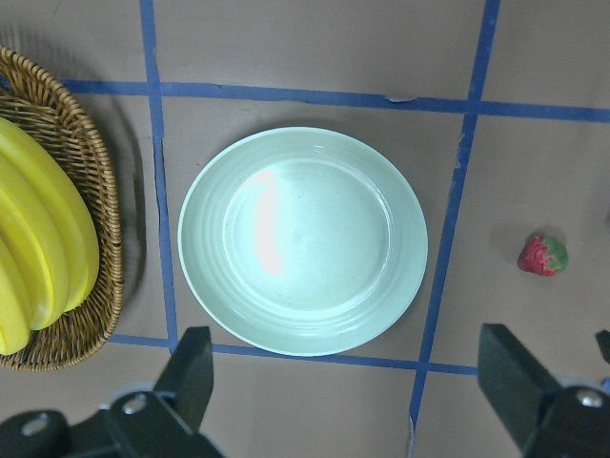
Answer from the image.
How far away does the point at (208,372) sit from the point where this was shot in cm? 13.8 cm from the camera.
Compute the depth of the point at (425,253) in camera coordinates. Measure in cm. It's 34.5 cm away.
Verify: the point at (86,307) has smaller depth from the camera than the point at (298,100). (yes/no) no
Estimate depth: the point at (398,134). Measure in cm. The depth is 33.5 cm.
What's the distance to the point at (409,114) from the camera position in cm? Close to 33.0 cm.
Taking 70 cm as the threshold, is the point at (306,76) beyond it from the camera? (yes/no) no
